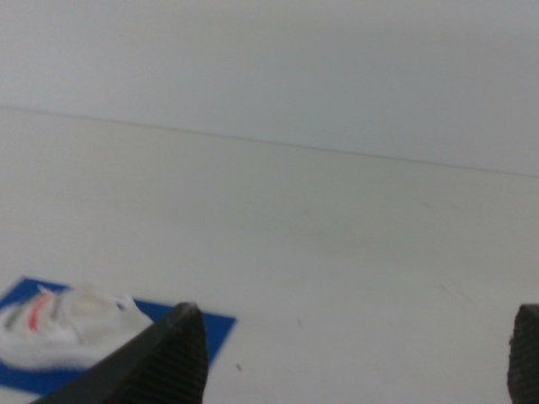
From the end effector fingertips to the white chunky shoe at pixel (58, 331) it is 12 inches.
